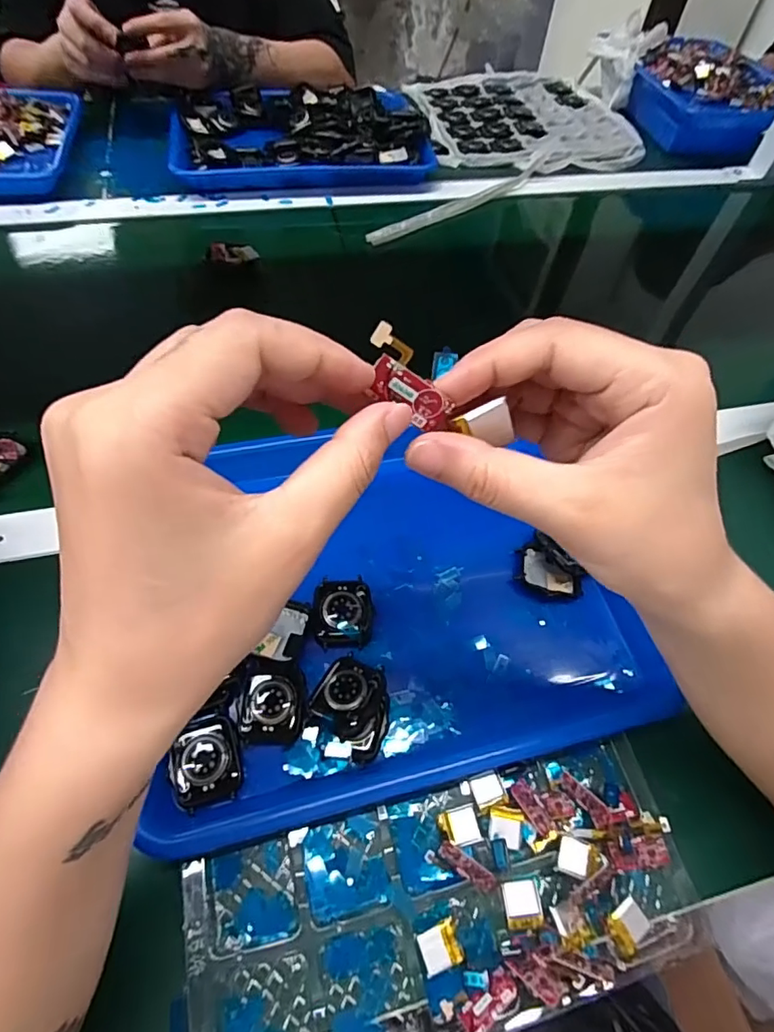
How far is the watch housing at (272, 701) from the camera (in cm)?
31.2
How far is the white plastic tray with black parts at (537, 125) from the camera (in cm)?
78.5
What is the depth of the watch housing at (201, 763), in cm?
29.3
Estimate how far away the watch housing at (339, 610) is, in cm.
34.2
